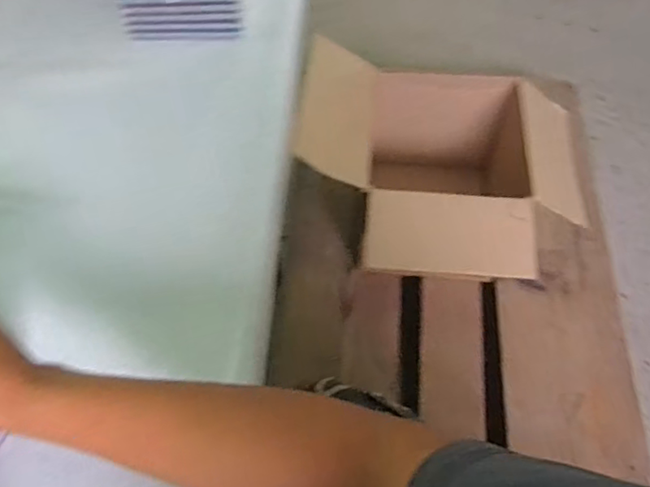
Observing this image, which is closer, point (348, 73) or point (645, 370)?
point (348, 73)

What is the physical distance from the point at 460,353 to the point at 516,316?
142 mm

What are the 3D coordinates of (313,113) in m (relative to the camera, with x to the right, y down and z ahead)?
(-0.019, -0.212, 0.929)

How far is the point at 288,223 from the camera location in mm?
1291

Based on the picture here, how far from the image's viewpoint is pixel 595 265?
1187mm

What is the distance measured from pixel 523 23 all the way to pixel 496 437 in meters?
1.342

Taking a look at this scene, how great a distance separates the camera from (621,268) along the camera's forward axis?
1336 mm

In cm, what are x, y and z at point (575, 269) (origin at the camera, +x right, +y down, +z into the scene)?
(52.2, 5.3, 118.9)

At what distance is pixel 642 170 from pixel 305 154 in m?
1.202

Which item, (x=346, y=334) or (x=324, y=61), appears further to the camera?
(x=346, y=334)

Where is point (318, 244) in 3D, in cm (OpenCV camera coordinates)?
(-1.3, 0.3, 124.2)

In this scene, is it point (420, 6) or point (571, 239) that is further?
point (420, 6)

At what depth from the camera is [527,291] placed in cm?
116.0

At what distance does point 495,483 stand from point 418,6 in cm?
204.5

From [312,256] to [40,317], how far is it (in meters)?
0.782

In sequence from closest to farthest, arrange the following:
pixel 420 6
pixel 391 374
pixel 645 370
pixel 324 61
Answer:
pixel 324 61
pixel 391 374
pixel 645 370
pixel 420 6

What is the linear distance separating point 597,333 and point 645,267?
13.25 inches

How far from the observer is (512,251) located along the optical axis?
0.921m

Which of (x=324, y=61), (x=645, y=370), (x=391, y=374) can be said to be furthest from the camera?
(x=645, y=370)

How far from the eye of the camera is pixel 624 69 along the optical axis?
1665mm

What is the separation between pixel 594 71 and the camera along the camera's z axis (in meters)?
1.732

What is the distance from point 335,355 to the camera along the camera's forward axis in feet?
3.640

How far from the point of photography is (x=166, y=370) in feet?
1.499
